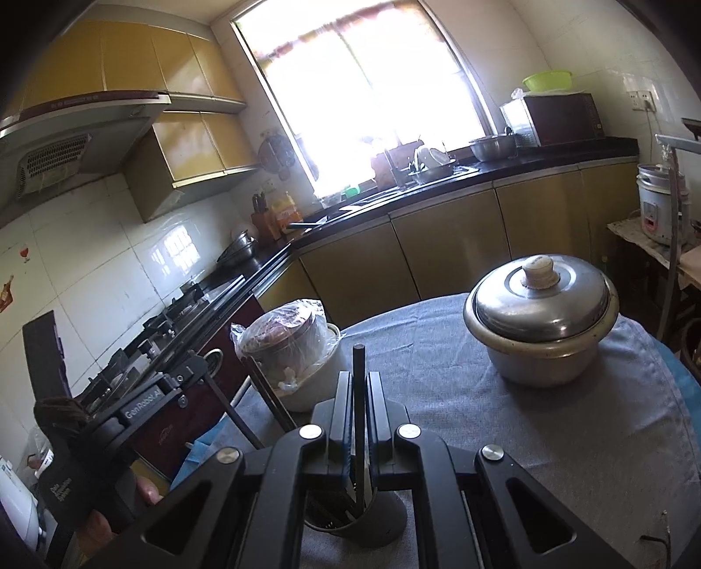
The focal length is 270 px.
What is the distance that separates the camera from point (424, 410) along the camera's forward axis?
13.83 inches

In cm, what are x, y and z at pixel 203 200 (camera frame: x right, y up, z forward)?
(-91.8, 65.3, 135.6)

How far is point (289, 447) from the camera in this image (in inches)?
2.75

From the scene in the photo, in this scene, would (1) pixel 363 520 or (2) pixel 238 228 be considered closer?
(1) pixel 363 520

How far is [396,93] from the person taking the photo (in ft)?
3.871

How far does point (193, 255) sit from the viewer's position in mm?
1237

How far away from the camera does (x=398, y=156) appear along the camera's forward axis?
4.248 ft

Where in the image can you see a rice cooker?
(657, 201)

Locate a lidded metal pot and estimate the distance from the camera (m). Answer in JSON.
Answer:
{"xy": [540, 324], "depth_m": 0.237}

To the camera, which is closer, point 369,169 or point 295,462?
point 295,462

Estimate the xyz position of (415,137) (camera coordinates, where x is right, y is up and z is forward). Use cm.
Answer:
(35.1, 100.0, 131.7)

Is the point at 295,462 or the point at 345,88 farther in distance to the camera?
the point at 345,88

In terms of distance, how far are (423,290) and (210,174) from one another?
3.749 feet

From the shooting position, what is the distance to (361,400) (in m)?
0.120

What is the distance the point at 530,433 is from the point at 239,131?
1.880 meters

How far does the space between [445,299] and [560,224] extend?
0.738 metres

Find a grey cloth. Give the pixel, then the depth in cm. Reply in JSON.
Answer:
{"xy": [548, 429], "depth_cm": 23.2}

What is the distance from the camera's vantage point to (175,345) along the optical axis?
55.1 cm

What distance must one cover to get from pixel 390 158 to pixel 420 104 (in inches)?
17.90

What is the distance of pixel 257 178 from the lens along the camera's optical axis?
1506mm
